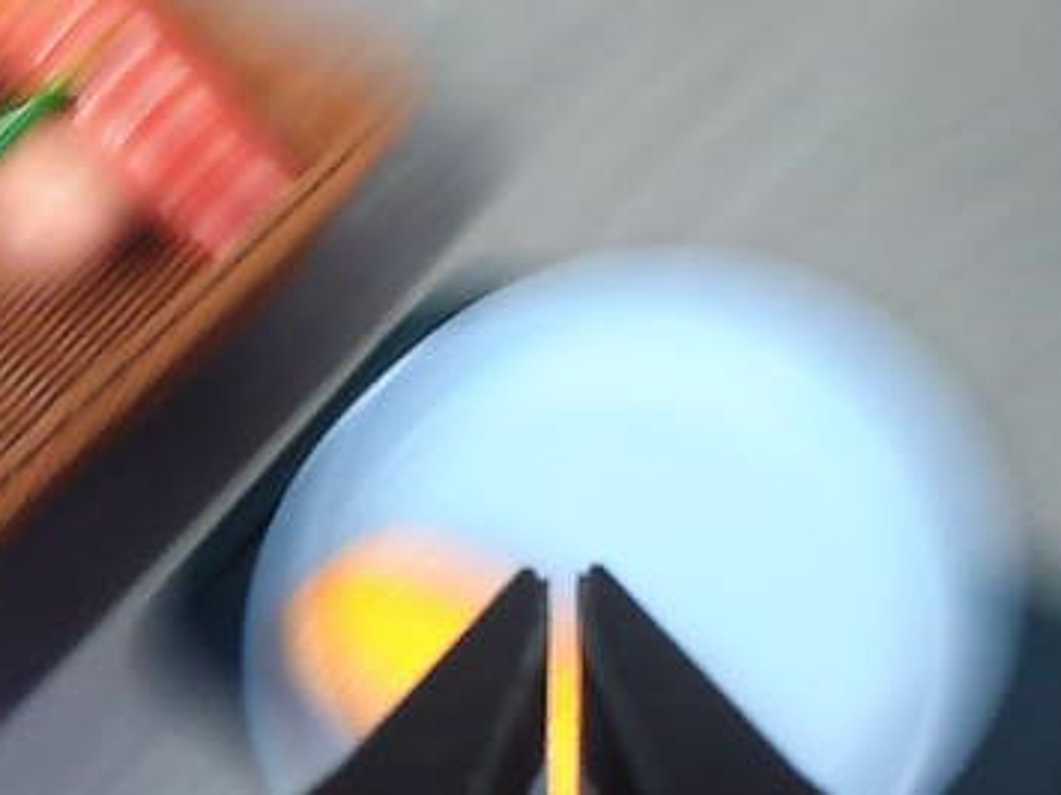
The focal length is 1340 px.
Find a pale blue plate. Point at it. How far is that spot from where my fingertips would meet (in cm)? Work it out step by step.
Where the fingertips would meet: at (566, 606), depth ≈ 12.3 cm
Pale blue plate: at (772, 467), depth ≈ 42.9 cm
Ahead = object depth - fingertip depth = 42.9 - 12.3 = 30.6 cm
Right of the fingertips ≈ 6.8 cm
Down from the fingertips ≈ 2.9 cm
Straight-line distance = √(ahead² + right² + down²) = √(30.6² + 6.8² + 2.9²) = 31.5 cm
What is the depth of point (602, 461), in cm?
43.4
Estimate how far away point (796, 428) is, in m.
0.436
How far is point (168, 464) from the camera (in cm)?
44.3
